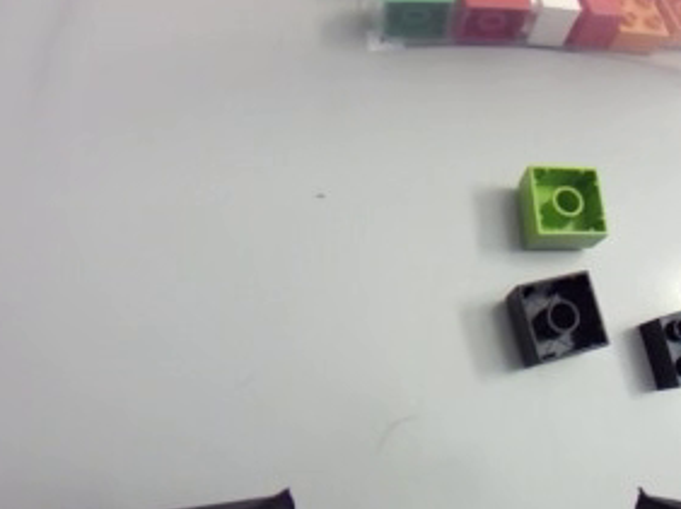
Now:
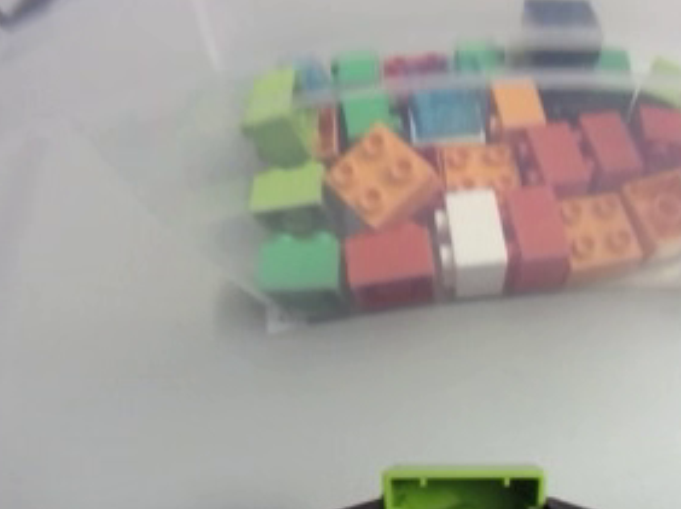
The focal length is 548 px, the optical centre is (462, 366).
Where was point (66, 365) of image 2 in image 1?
[153, 74]
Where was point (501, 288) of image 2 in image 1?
[564, 39]
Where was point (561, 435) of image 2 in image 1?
[605, 150]
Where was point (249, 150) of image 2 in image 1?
out of view
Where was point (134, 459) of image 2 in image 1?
[226, 142]
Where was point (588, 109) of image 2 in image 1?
out of view
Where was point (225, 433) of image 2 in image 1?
[326, 119]
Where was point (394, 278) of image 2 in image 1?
[499, 5]
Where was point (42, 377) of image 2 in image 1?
[122, 87]
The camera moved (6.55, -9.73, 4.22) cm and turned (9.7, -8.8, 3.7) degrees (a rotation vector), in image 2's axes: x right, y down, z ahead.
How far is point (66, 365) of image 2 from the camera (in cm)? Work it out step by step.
Match in image 1: (153, 74)
Lens distortion: too large to triangulate
Estimated depth ~ 21.7 cm
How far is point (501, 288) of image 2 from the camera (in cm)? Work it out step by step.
Match in image 1: (564, 39)
Lens distortion: too large to triangulate
Estimated depth ~ 21.5 cm
